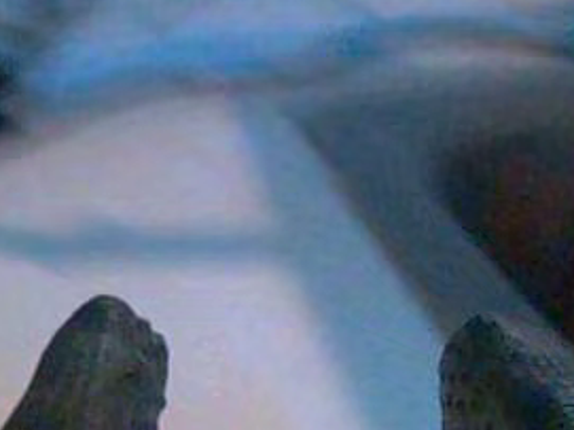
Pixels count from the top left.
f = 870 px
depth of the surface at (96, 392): 78 millimetres
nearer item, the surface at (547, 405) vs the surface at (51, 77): the surface at (547, 405)
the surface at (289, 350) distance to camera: 239 millimetres
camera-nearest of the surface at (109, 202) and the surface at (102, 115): the surface at (109, 202)
